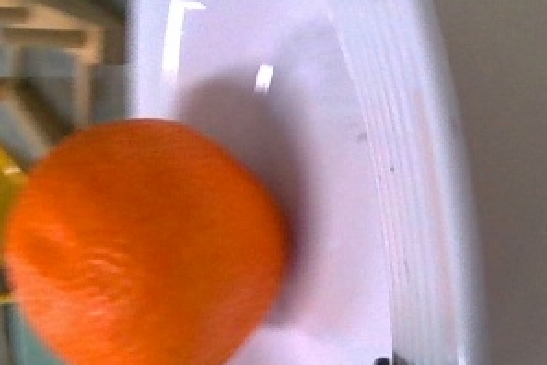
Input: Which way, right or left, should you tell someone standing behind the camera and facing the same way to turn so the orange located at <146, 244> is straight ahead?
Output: left
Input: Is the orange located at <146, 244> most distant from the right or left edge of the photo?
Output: right
